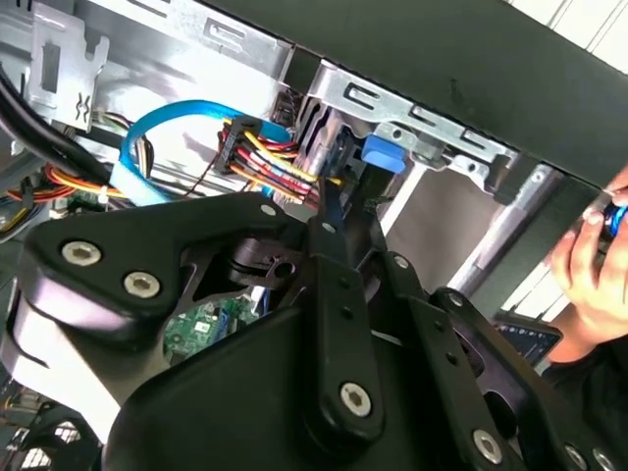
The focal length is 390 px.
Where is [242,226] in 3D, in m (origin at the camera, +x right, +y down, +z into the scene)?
(-0.018, -0.002, 0.100)

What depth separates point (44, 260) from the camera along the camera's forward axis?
0.211ft

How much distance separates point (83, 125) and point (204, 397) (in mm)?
227

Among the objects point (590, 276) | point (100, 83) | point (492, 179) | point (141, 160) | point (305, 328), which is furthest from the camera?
point (590, 276)

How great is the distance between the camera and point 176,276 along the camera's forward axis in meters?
0.075

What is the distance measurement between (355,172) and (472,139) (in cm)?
4.6

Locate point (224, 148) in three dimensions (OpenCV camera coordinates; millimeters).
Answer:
(-35, -33, 153)

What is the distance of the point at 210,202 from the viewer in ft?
0.331

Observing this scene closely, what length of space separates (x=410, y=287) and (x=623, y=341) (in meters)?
0.531

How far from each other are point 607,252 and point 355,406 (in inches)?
14.82

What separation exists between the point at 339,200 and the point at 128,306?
8.5 cm

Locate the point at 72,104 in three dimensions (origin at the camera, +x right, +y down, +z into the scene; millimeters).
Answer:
(-141, -75, 225)

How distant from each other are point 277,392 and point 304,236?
5.4cm

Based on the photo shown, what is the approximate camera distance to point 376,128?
0.146 m

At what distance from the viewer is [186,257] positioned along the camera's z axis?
0.087 meters

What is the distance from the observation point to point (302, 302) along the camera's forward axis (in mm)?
90

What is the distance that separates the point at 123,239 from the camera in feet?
0.251

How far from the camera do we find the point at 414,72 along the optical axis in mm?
121

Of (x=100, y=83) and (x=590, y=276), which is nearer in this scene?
(x=100, y=83)

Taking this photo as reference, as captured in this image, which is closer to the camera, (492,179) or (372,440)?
(372,440)

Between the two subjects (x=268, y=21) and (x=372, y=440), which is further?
(x=268, y=21)

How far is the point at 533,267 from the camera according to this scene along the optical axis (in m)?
0.168

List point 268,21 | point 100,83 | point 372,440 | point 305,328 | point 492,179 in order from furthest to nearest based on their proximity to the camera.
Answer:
point 100,83 → point 492,179 → point 268,21 → point 305,328 → point 372,440
